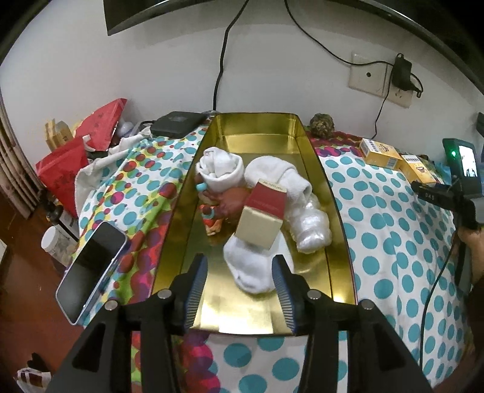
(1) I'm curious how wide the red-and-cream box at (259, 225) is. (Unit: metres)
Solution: roughly 0.027 metres
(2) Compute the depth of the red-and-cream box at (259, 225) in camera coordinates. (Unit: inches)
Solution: roughly 4.9 inches
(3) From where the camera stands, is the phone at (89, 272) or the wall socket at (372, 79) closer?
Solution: the phone
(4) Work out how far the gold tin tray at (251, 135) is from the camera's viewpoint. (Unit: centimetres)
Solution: roughly 33.9 centimetres
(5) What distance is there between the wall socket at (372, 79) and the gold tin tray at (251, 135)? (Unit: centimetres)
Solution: roughly 30.2 centimetres
